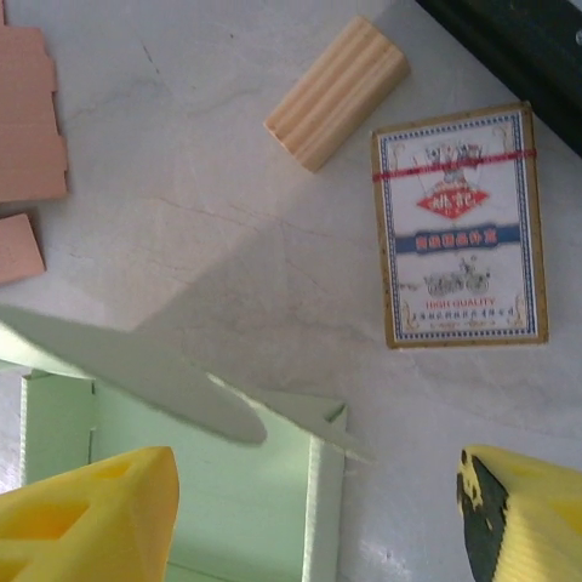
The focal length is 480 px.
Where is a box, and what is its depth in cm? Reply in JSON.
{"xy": [455, 182], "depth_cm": 17.8}
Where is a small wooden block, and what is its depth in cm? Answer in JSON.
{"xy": [360, 67], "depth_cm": 19.3}
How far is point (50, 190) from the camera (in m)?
0.261
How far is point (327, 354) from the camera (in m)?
0.218
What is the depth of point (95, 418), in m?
0.268
